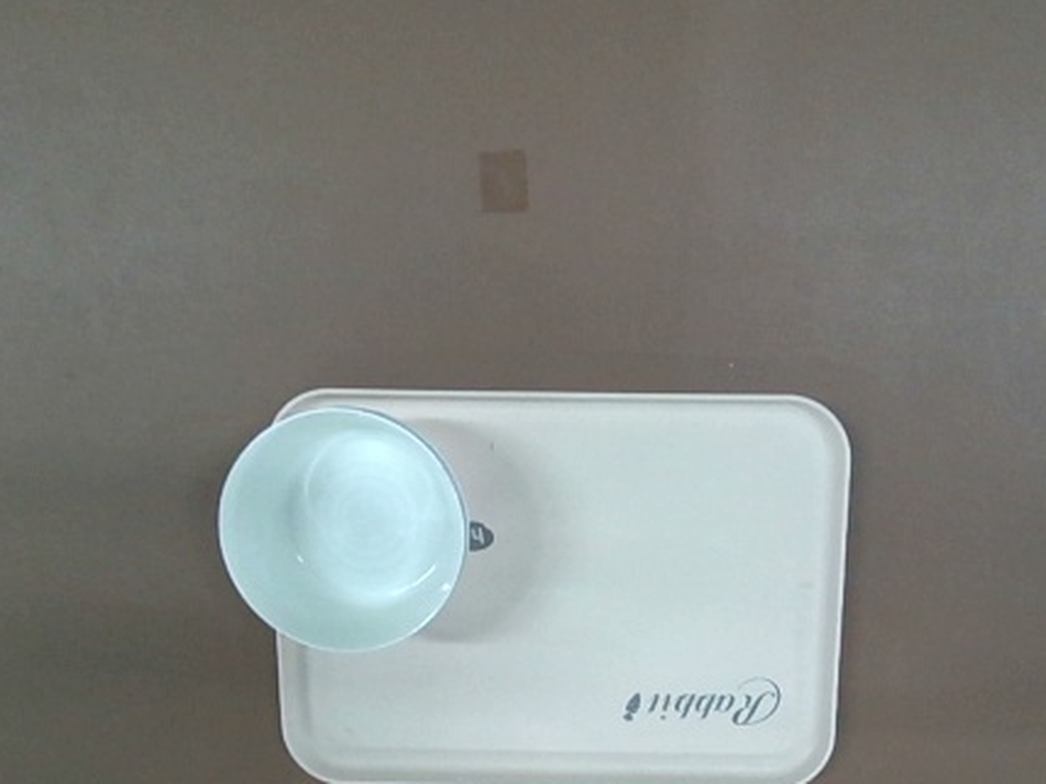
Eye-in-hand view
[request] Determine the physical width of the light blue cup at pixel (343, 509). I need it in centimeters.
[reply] 12 cm wide.
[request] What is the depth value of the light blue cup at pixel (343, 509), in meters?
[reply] The depth is 0.50 m.
